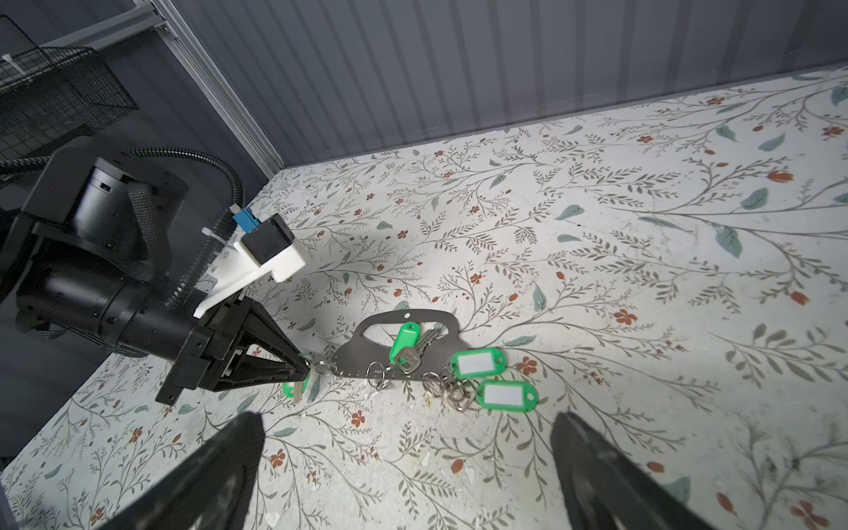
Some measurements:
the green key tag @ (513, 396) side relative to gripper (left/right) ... right
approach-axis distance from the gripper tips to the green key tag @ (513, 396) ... 105 mm
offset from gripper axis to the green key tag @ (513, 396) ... 87 mm right, 114 mm down
